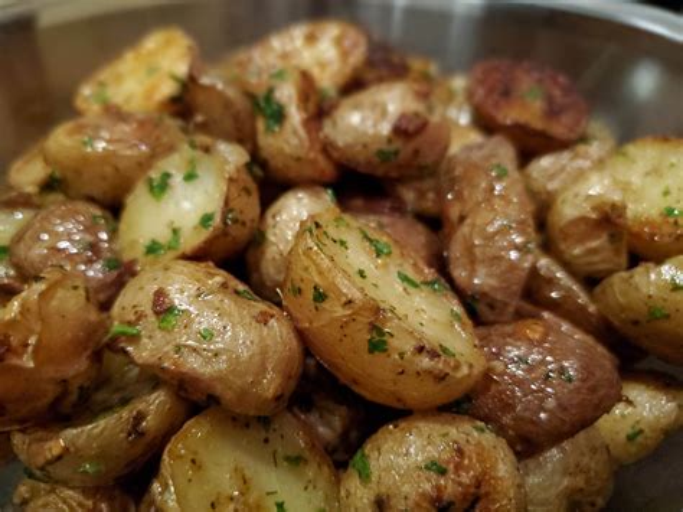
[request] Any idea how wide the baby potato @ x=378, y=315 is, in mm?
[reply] Probably around 29 millimetres.
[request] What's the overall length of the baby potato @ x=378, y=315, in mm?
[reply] Looks like 47 millimetres.
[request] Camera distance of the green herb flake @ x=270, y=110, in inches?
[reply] It's about 10.7 inches away.
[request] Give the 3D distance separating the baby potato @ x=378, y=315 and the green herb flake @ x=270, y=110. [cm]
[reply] I get 7.6 centimetres.
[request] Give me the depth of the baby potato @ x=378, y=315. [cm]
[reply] The camera is 22.0 centimetres from the baby potato @ x=378, y=315.
